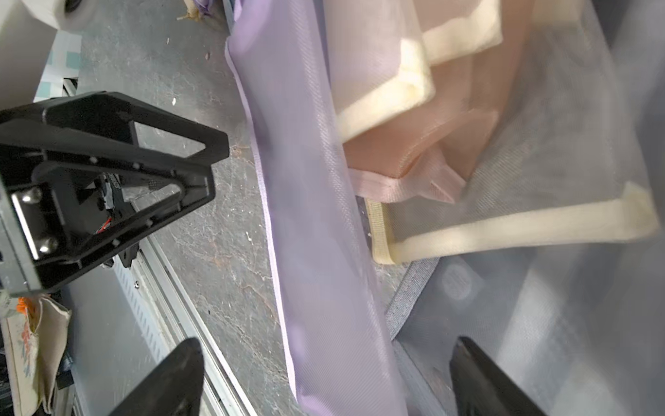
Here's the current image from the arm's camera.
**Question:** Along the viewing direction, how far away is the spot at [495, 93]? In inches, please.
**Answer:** 4.1 in

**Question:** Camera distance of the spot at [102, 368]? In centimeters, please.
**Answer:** 56.2 cm

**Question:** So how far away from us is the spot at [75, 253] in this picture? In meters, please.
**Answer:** 0.141 m

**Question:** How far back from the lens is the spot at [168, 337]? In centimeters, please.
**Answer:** 37.8 cm

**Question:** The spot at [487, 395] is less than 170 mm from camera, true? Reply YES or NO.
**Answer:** YES

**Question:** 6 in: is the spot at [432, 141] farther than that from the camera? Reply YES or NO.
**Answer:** NO

